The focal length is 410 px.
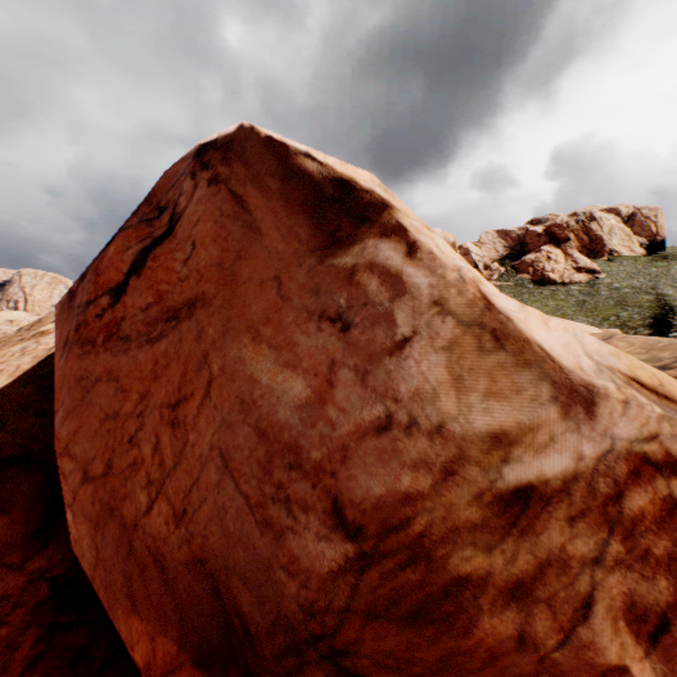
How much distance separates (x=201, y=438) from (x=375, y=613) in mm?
2887

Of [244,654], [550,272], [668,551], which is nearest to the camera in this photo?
[668,551]

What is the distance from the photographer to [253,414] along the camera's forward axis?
5.06 m

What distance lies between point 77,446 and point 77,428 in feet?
0.99

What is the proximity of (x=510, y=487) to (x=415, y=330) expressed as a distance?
1.80 metres

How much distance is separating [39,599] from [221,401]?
6.96 meters

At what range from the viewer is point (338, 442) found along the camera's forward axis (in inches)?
179

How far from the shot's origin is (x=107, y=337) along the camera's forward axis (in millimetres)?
7108

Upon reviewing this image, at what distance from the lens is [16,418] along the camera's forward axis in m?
9.16

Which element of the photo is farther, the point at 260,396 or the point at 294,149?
the point at 294,149

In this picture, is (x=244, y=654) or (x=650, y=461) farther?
(x=244, y=654)

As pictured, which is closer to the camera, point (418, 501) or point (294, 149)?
point (418, 501)

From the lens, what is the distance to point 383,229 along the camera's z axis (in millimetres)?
4984

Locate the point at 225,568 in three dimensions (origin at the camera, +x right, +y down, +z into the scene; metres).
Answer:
(-1.35, 2.71, 5.05)

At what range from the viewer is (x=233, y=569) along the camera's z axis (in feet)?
16.3

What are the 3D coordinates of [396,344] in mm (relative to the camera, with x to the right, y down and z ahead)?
(642, 55, 4631)

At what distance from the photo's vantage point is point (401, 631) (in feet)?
13.7

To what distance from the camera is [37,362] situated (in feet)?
35.0

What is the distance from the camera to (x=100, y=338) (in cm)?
720

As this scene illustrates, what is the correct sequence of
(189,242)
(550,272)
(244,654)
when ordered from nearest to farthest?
1. (244,654)
2. (189,242)
3. (550,272)

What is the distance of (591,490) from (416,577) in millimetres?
1881

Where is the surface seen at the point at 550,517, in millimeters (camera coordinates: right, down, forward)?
(2031, 1697, 4119)

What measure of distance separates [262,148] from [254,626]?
6.09m
